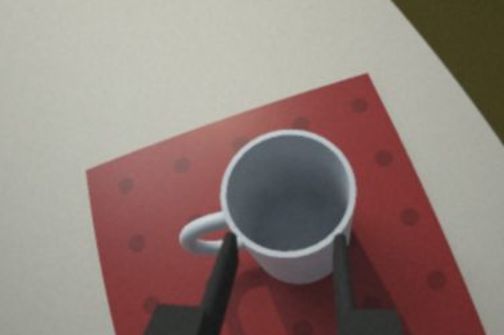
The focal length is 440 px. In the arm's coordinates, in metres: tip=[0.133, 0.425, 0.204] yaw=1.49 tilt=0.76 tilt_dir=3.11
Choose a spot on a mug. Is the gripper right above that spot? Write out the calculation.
Mug: pixel (283, 205)
Spot straight below the gripper: (303, 289)
Offset right in the picture ≈ -0.015 m
Offset up in the picture ≈ 0.062 m
Picture right, in the arm's axes = (cos(yaw), sin(yaw)) = (cos(1.49), sin(1.49)) = (0.081, 0.997)
Picture up, in the arm's axes = (-sin(yaw), cos(yaw)) = (-0.997, 0.081)
Move = offset right * picture right + offset up * picture up = -0.015 * (0.081, 0.997) + 0.062 * (-0.997, 0.081) = (-0.063, -0.010) m
Target = tip + move = (0.133, 0.425) + (-0.063, -0.010) = (0.070, 0.415) m
Length of the move = sqrt((-0.063)^2 + (-0.010)^2) = 0.064 m
Lined up (within 0.02 m)? 0.064 >= 0.02, so no
